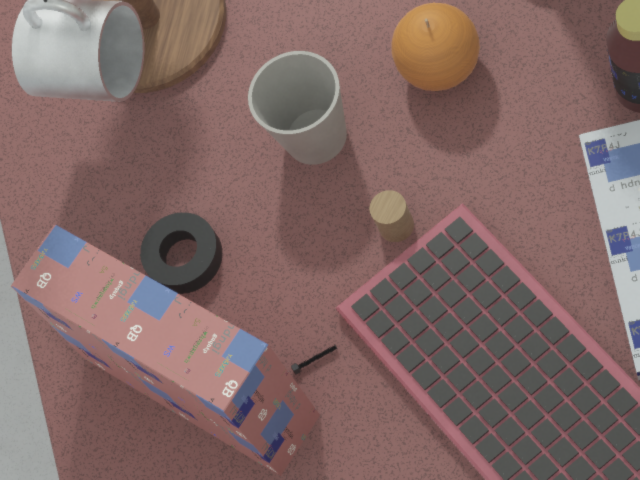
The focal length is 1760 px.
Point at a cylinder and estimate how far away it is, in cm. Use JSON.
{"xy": [392, 216], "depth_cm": 137.2}
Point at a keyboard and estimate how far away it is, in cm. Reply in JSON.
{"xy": [498, 360], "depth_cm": 132.8}
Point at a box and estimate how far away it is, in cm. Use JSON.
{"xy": [168, 348], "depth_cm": 123.4}
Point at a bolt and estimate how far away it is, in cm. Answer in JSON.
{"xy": [298, 367], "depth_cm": 137.2}
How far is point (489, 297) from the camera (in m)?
1.347
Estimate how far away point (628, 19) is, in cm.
130.9
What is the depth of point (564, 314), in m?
1.331
